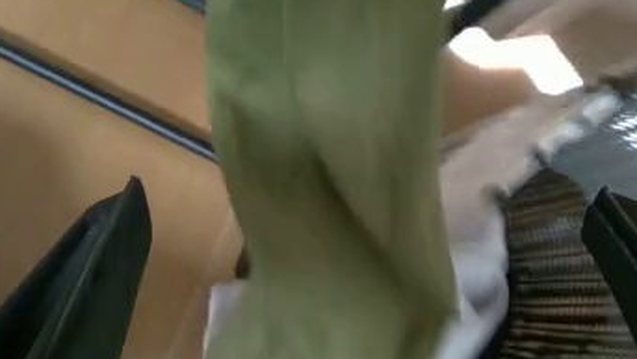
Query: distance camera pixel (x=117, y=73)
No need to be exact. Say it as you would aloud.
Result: sixty-five centimetres
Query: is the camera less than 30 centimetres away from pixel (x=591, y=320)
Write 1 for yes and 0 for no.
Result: 0
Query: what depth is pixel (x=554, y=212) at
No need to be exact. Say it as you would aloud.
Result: seventy-four centimetres
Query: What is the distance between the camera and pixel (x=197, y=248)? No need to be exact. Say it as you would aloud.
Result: sixty-six centimetres
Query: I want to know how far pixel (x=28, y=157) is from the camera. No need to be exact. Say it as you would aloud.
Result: sixty-two centimetres
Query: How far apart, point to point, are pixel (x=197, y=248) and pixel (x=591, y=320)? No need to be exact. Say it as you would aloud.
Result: forty-nine centimetres
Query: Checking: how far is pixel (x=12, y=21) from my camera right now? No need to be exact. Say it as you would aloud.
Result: sixty-three centimetres
